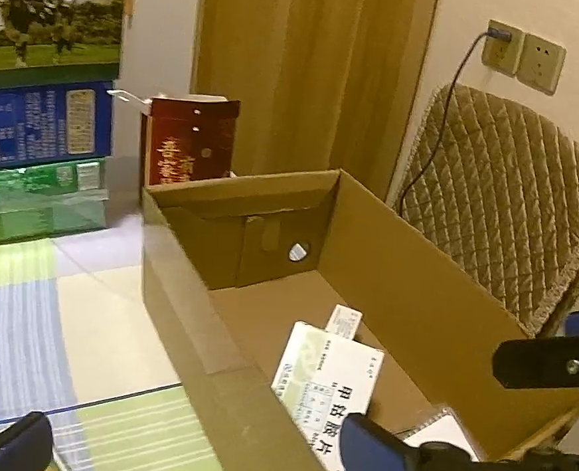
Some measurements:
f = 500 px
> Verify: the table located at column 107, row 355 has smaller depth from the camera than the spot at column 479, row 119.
Yes
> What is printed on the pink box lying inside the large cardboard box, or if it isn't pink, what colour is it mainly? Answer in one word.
White
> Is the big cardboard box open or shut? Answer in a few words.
It is open.
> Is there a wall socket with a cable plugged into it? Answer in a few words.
Yes, there is.
